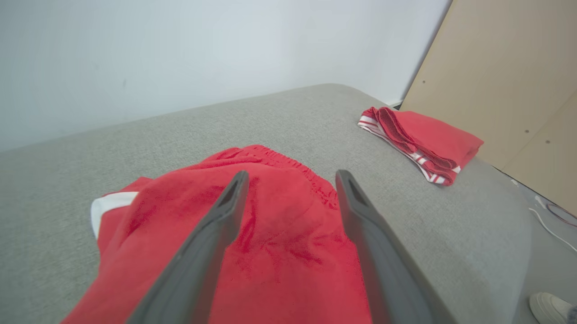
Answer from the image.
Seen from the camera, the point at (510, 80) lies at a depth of 0.826 m.
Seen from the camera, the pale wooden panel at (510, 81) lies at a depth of 0.829 m.
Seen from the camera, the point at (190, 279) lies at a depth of 0.059 m.
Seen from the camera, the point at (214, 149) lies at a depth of 0.269 m.
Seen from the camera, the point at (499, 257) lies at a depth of 0.247 m.
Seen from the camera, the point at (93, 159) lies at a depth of 0.228 m.
